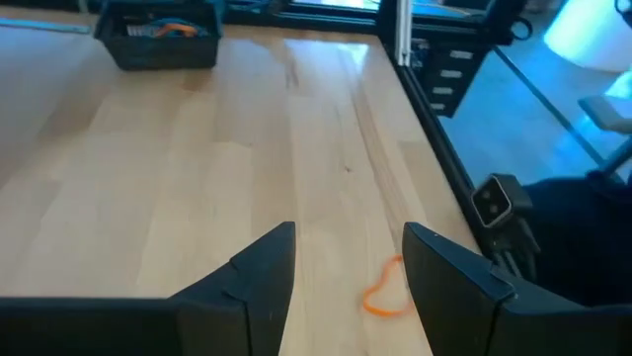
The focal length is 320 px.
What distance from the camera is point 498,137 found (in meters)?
1.763

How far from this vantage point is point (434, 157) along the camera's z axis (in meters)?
0.418

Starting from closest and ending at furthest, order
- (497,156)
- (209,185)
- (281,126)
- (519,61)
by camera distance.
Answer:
(209,185) → (281,126) → (497,156) → (519,61)

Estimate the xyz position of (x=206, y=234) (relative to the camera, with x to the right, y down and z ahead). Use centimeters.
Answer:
(-10.6, 5.1, 30.2)

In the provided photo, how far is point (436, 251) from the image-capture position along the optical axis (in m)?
0.082

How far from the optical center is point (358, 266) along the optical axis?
0.302 m

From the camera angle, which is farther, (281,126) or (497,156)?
(497,156)

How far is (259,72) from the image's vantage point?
1.590ft

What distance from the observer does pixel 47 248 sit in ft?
0.894

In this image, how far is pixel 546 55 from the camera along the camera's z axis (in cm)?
262.3

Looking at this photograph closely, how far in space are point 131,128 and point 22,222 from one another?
143 millimetres

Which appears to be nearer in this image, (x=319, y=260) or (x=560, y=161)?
(x=319, y=260)

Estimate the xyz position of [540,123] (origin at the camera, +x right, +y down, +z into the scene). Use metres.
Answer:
(1.358, -0.355, 1.939)

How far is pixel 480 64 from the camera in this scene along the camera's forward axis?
0.679 m

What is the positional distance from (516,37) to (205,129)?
678 mm

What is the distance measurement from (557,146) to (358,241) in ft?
6.568

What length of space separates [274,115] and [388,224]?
0.685ft

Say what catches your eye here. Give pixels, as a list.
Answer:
- orange band (383,296)
